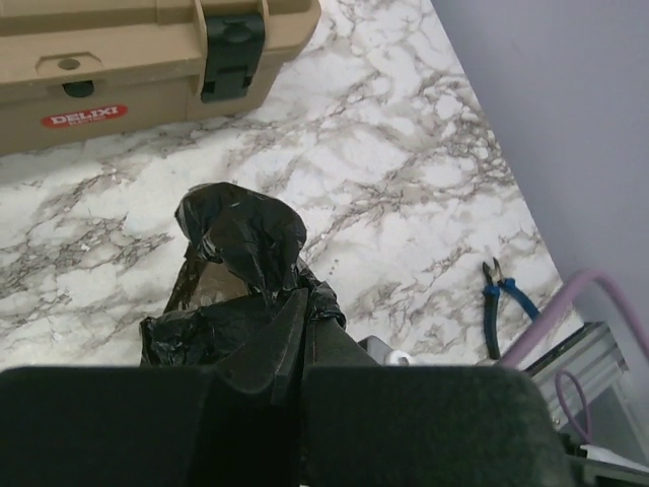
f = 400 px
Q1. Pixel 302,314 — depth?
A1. 116 mm

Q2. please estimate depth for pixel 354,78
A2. 607 mm

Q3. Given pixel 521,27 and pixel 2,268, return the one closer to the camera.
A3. pixel 2,268

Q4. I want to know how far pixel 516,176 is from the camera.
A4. 718 mm

